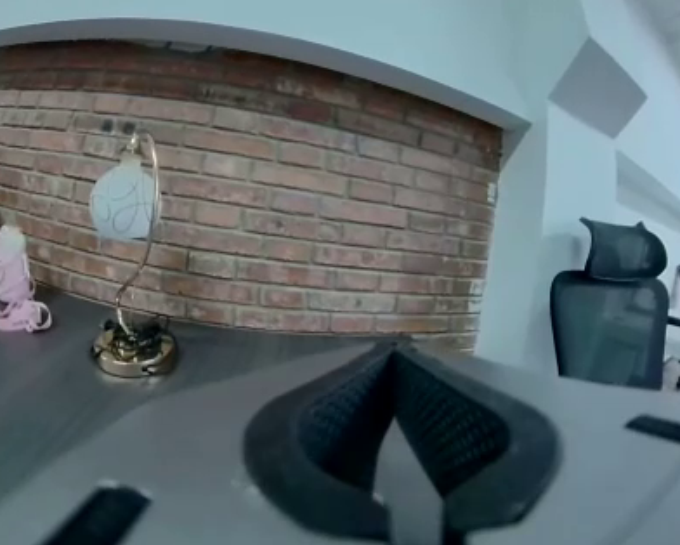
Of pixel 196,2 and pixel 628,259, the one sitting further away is pixel 628,259.
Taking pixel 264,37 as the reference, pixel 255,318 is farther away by 24.7 cm.
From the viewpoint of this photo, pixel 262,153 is 58.9 cm away.
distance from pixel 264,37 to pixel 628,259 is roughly 107.4 cm
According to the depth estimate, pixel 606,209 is 56.4 cm from the camera.
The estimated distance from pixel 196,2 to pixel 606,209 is 128.0 cm.
